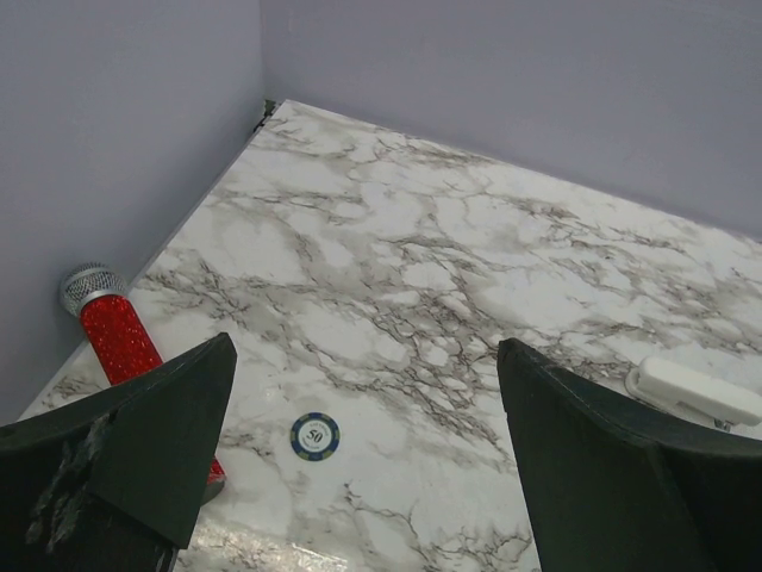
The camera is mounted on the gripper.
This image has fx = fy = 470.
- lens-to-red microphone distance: 14in
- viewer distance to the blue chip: 15in
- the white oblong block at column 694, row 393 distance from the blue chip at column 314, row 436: 13in
